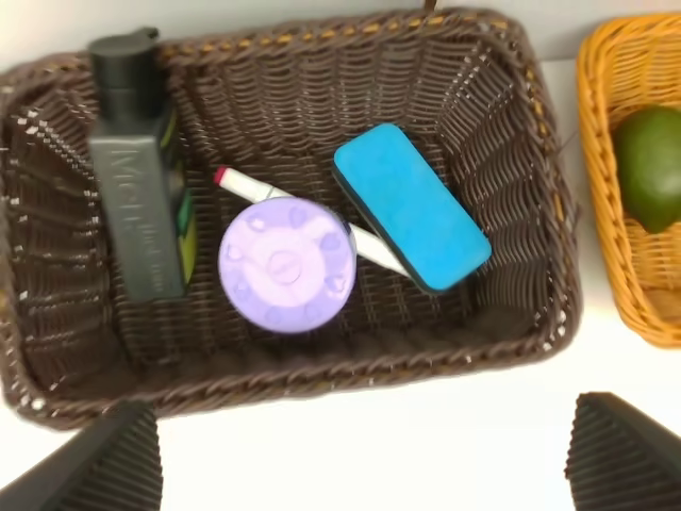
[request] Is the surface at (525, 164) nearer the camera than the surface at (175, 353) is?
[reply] Yep.
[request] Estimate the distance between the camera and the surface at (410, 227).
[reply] 0.40 metres.
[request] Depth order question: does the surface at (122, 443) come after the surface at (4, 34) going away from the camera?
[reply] Nope.
